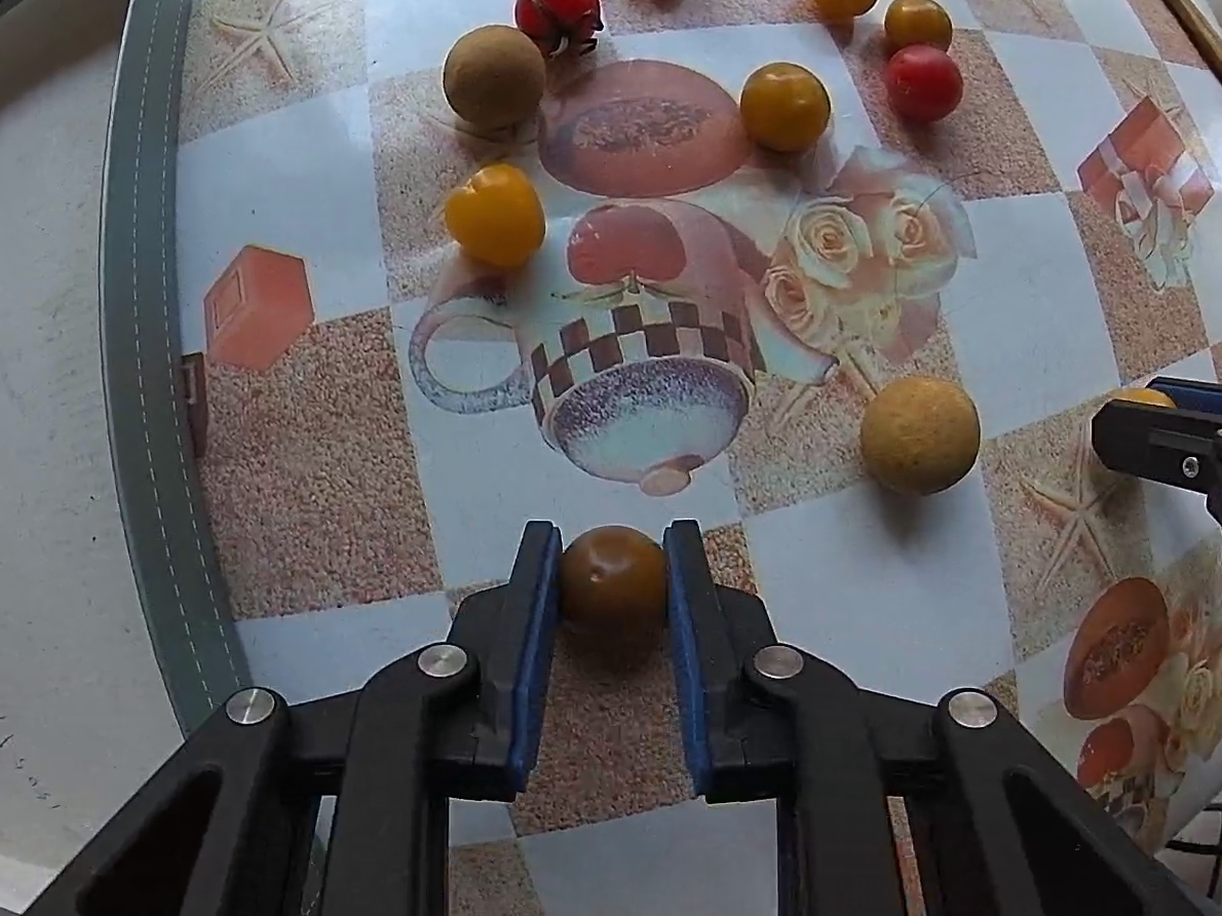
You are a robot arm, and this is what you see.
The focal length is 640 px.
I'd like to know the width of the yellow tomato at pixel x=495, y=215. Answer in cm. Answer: 2.0 centimetres
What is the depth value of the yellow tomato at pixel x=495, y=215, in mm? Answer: 127 millimetres
